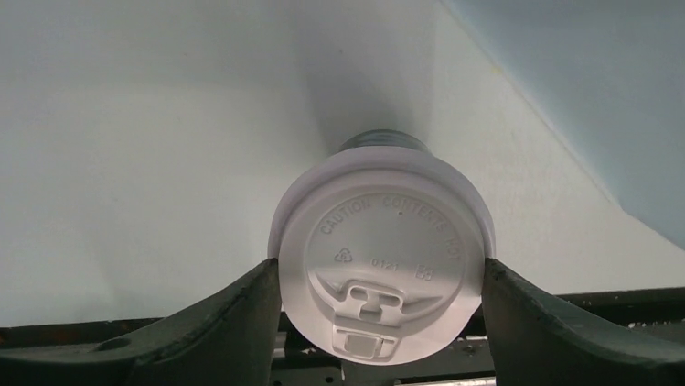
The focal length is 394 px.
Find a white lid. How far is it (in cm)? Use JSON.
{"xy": [382, 261], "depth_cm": 14.0}
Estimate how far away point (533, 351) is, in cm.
9.6
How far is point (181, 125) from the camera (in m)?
0.22
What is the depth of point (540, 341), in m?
0.09
